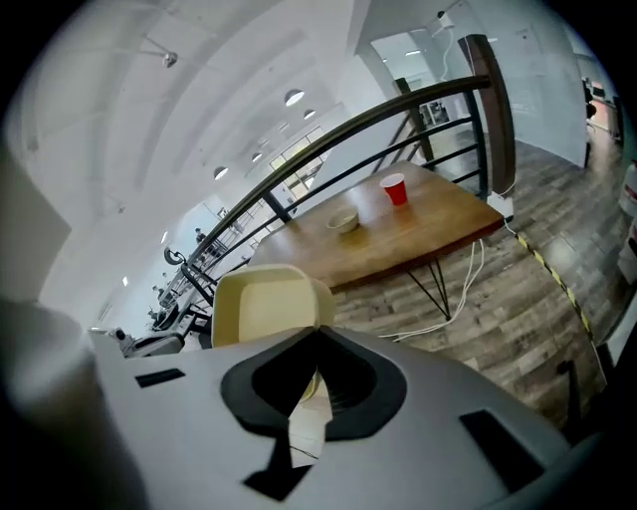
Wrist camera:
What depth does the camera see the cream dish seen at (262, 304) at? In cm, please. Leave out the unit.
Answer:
17.9
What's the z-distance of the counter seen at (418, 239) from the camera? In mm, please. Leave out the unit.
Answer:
305
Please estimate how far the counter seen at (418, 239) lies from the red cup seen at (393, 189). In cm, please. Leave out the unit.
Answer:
17.4
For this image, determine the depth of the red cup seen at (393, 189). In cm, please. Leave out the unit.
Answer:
38.8
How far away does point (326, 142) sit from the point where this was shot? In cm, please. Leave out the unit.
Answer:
67.9
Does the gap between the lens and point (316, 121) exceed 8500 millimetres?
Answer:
No
